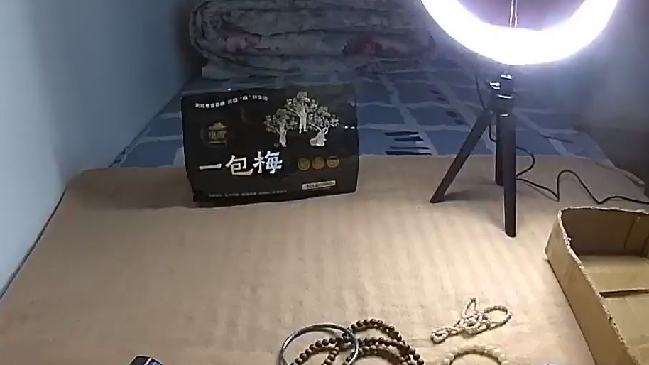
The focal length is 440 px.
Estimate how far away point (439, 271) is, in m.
0.485
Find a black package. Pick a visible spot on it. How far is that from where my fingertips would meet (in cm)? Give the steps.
Where the fingertips would meet: pixel (342, 353), depth ~ 13.1 cm
Black package: pixel (253, 145), depth ~ 57.0 cm
Forward = object depth - fingertip depth = 57.0 - 13.1 = 43.9 cm
Right of the fingertips ~ -12.0 cm
Down from the fingertips ~ -16.2 cm
Total distance = sqrt(forward**2 + right**2 + down**2) = sqrt(43.9**2 + (-12.0)**2 + (-16.2)**2) = 48.3 cm
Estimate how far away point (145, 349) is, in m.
0.384
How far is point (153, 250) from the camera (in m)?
0.513
